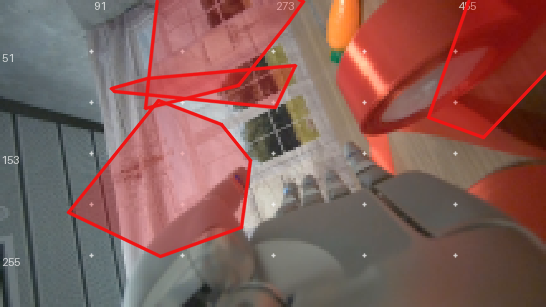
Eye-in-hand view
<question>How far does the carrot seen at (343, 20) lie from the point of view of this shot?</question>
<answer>About 23.3 cm.</answer>
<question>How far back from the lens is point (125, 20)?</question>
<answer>It's about 85.4 cm away.</answer>
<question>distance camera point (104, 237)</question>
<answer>Close to 123.9 cm.</answer>
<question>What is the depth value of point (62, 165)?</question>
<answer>119.4 cm or so.</answer>
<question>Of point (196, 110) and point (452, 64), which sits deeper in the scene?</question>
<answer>Point (196, 110).</answer>
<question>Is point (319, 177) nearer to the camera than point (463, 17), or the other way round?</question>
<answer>The closer one is point (463, 17).</answer>
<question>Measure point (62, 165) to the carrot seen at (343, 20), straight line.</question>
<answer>About 169.9 cm.</answer>
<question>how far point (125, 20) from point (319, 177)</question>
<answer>Just about 105.1 cm.</answer>
